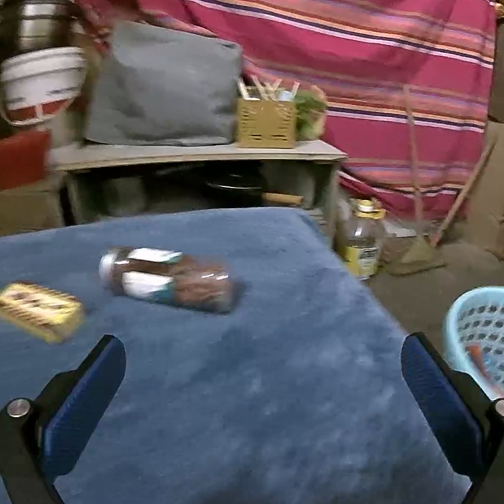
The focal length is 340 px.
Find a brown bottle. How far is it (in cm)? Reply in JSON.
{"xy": [175, 280], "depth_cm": 34.8}
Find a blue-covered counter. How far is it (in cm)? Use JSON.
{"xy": [261, 441], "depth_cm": 22.2}
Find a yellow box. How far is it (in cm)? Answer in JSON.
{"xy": [37, 313], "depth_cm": 30.7}
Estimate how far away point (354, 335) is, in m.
0.325
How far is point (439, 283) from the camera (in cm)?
132.2
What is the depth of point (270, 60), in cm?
110.6
